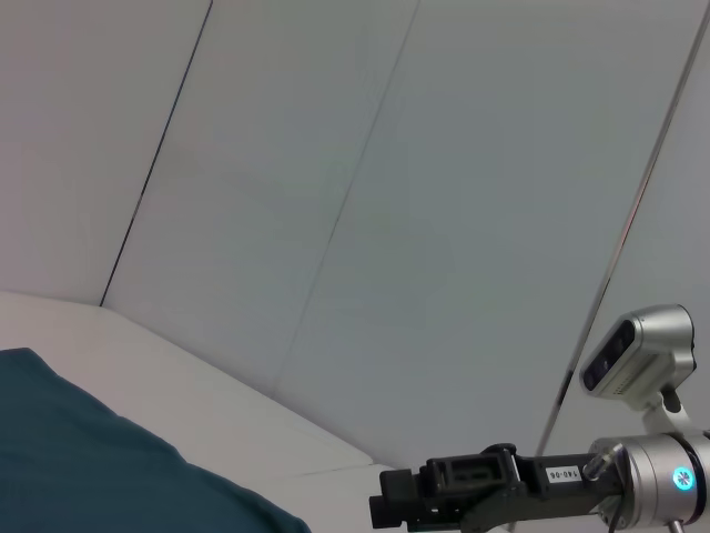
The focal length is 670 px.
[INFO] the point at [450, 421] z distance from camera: 87.6 cm
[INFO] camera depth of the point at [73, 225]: 110.7 cm
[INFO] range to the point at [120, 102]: 110.4 cm
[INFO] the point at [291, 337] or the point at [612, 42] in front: The point at [612, 42]
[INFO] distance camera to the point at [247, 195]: 110.2 cm
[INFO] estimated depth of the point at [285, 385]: 101.3 cm
